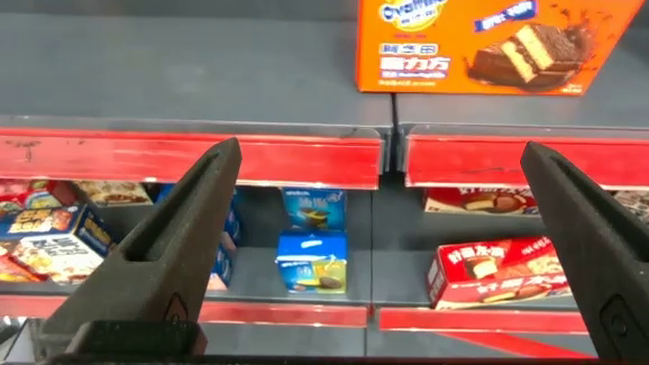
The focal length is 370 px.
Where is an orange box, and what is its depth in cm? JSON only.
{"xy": [483, 27], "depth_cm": 24.9}
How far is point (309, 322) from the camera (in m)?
0.60
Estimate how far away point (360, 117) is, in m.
0.29
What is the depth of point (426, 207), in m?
0.68
